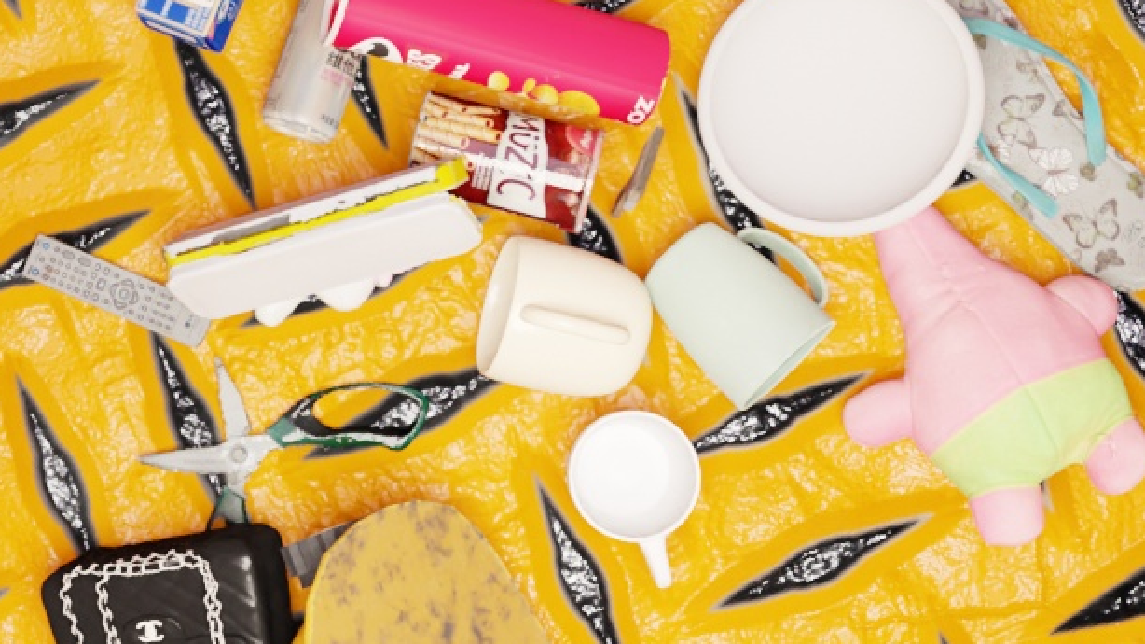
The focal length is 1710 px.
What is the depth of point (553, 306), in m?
1.054
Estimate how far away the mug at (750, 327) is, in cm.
112.0
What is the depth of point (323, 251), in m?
1.075
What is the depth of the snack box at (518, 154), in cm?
114.0
